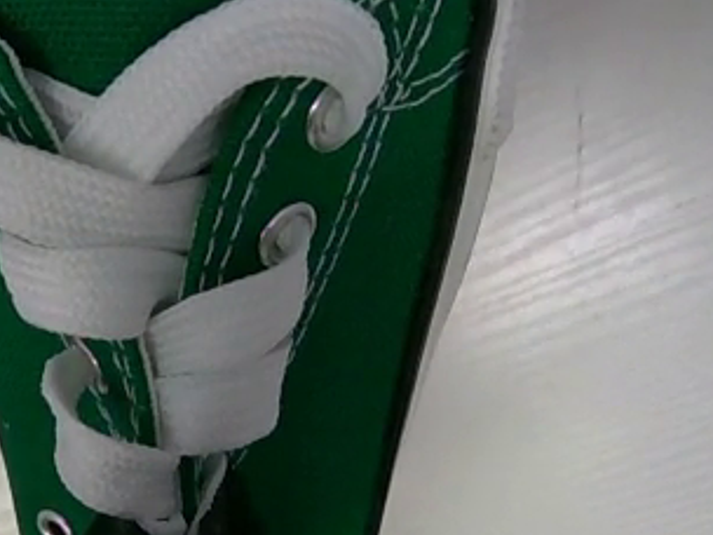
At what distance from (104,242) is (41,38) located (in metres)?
0.024

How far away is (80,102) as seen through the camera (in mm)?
105

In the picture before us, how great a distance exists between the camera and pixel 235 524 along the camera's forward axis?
0.112 meters

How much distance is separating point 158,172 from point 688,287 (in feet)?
0.708

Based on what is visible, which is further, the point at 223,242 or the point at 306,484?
the point at 306,484

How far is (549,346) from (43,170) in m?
0.210

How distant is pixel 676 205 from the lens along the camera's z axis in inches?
10.99

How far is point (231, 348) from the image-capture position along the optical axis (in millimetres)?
112

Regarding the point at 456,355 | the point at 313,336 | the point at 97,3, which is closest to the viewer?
the point at 97,3

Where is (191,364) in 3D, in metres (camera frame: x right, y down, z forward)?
(-0.020, 0.012, 0.111)

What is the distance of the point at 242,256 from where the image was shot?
0.112 metres

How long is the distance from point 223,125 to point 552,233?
0.186m

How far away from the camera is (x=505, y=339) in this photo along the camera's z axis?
0.284m

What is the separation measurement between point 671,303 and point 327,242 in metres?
0.190

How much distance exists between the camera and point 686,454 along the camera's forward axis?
0.976ft

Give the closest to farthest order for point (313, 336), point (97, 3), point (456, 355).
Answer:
point (97, 3), point (313, 336), point (456, 355)

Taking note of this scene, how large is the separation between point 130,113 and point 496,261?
0.189m

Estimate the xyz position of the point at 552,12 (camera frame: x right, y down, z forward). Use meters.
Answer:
(0.051, -0.067, 0.265)

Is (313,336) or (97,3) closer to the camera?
(97,3)

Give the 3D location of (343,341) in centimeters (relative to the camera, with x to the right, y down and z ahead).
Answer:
(-0.2, 1.1, 13.3)

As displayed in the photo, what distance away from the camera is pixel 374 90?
0.114 metres

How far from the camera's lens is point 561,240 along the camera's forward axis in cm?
27.9

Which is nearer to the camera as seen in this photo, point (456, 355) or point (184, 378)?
point (184, 378)
